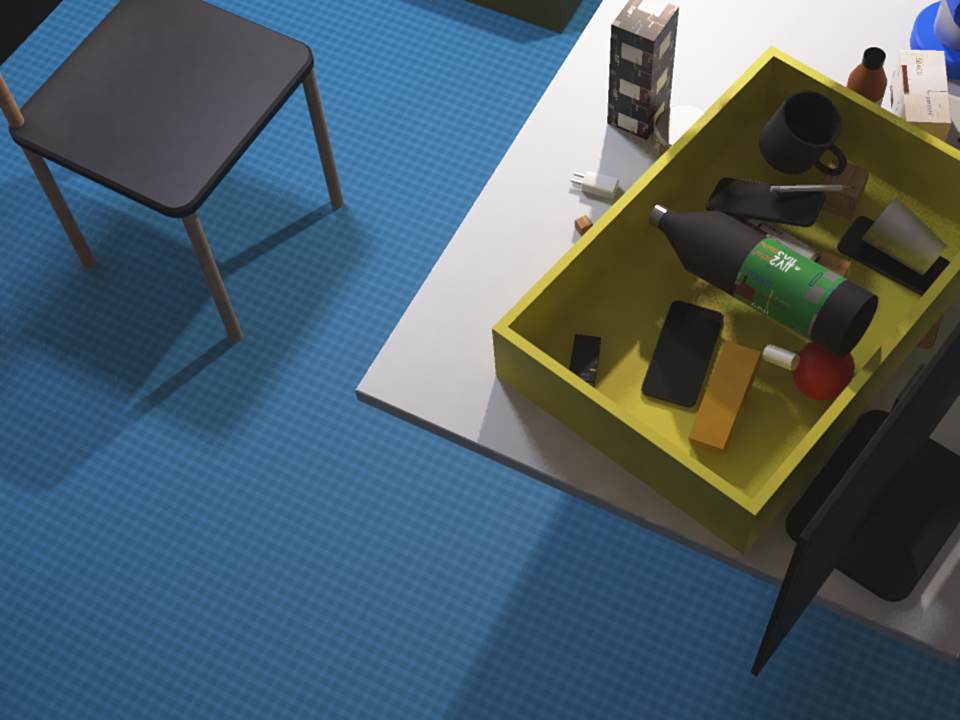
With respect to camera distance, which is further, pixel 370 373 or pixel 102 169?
pixel 102 169

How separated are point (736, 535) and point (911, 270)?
47.9 cm

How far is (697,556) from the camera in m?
2.586

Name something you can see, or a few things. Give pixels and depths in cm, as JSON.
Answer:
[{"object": "phone", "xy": [765, 202], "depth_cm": 191.1}, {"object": "monitor", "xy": [899, 518], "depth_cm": 173.5}]

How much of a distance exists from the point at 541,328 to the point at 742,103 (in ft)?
1.456

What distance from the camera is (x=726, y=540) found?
5.694ft

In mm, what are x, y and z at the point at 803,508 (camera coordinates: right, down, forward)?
(399, 183, 1748)

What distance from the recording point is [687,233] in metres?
1.818

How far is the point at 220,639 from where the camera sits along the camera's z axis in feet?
8.380

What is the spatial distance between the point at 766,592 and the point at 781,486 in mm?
941

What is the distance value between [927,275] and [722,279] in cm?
31.5

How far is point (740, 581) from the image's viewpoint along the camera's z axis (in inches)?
100.70

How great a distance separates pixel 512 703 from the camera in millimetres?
2467

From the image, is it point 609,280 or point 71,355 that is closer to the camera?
point 609,280

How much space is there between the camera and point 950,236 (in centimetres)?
194.8

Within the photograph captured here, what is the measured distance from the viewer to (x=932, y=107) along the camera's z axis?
196.5 cm

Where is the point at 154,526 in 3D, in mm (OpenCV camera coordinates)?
(-614, 314, 2674)
